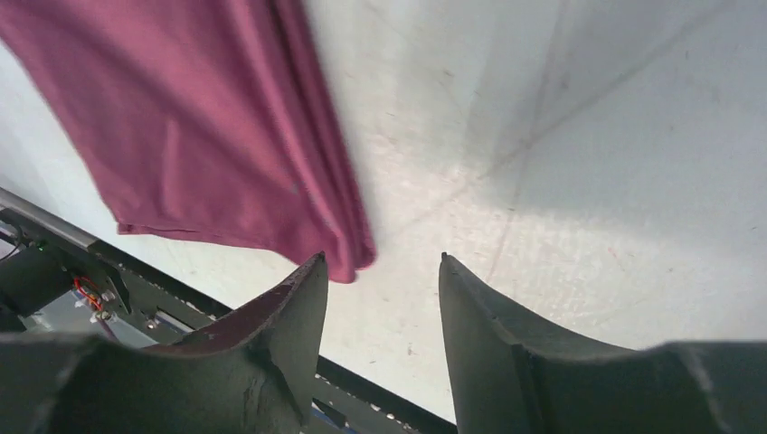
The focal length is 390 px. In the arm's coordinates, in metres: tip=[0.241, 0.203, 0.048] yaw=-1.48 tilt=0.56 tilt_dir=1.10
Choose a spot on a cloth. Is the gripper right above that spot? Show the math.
Cloth: pixel (179, 83)
Going straight down, the gripper lands at: (424, 210)
Error right in the image ≈ -0.141 m
Error up in the image ≈ 0.040 m
Image right, in the arm's axes = (cos(yaw), sin(yaw)) = (cos(-1.48), sin(-1.48)) = (0.091, -0.996)
Image up, in the arm's axes = (-sin(yaw), cos(yaw)) = (0.996, 0.091)
Move = error right * image right + error up * image up = -0.141 * (0.091, -0.996) + 0.040 * (0.996, 0.091) = (0.027, 0.144) m
Goal = tip + move = (0.241, 0.203) + (0.027, 0.144) = (0.268, 0.347) m
Length of the move = sqrt(0.027^2 + 0.144^2) = 0.147 m
Lined up (within 0.02 m)? 0.147 >= 0.02, so no
